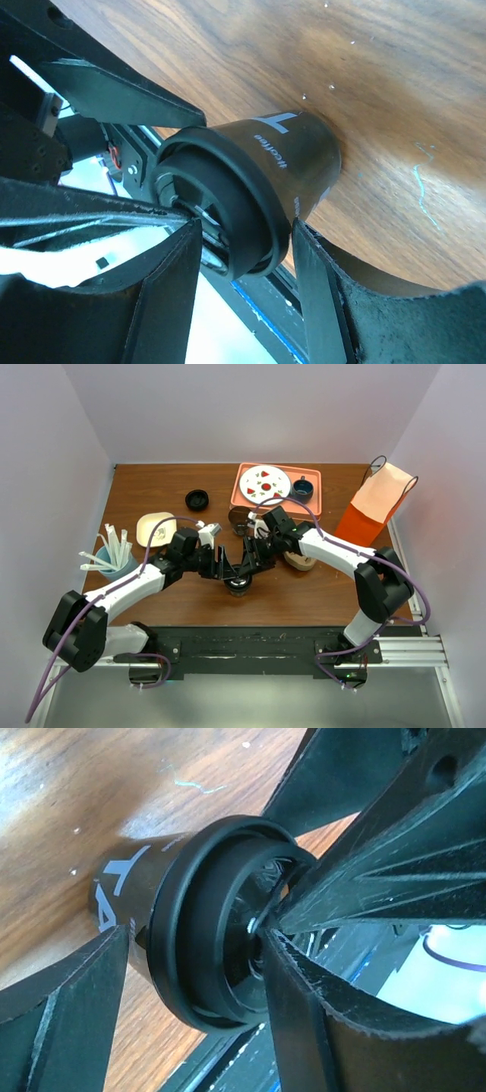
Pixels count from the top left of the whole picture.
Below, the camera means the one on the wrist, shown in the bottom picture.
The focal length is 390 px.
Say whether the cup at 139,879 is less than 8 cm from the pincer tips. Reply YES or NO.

YES

